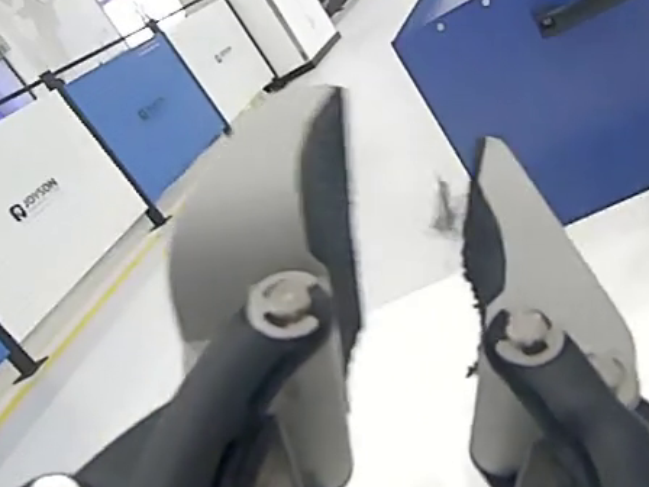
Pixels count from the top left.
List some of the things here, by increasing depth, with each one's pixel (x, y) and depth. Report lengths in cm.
1. blue partition panel: [144, 103]; 494.2 cm
2. white partition panel: [210, 39]; 602.0 cm

